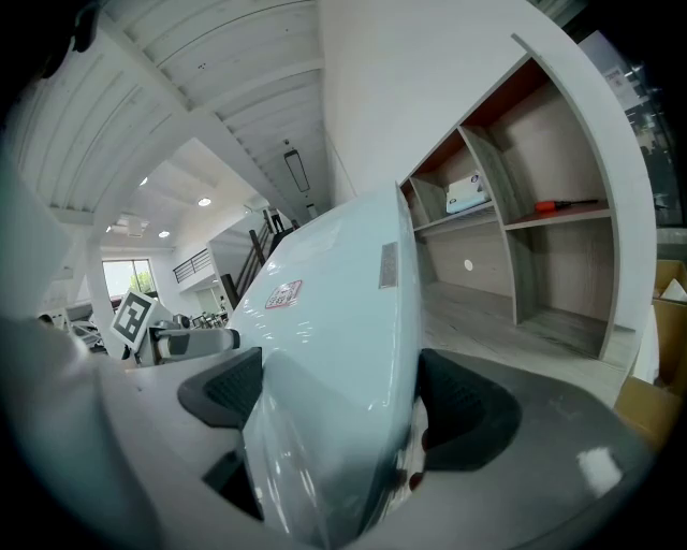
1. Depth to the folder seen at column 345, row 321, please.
9 centimeters
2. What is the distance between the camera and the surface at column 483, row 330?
39 centimeters
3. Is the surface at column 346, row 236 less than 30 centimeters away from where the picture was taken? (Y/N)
Y
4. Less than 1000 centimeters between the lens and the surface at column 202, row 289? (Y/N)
Y
